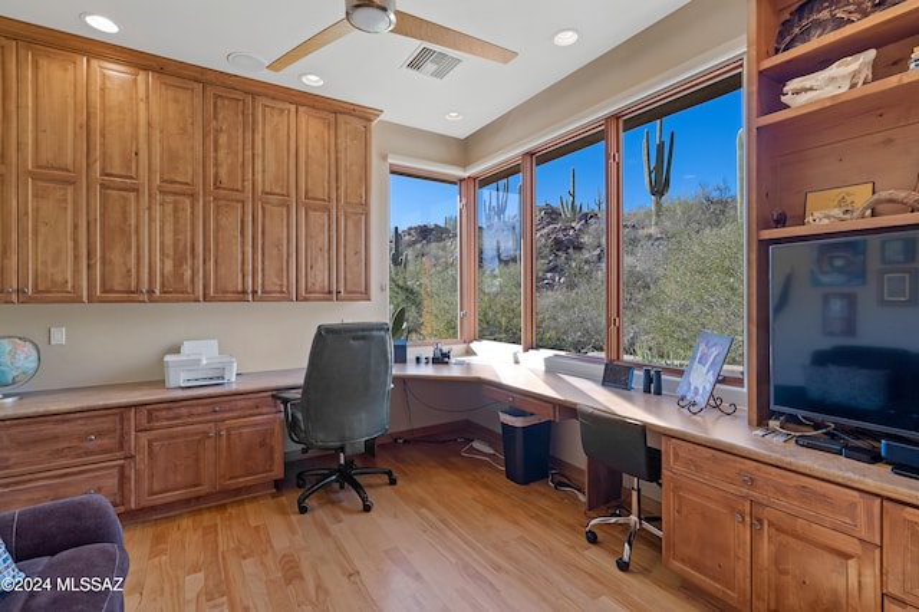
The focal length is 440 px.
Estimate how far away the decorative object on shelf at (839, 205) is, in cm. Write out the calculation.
Opposite edges: (804, 204), (874, 192)
Actual size ≈ 31.0 cm
Apparent size = √((874 − 804)² + (204 − 192)²) = 71 px
Depth = focal length × actual size ÷ apparent size = 440 × 31.0 ÷ 71 = 192.1 cm
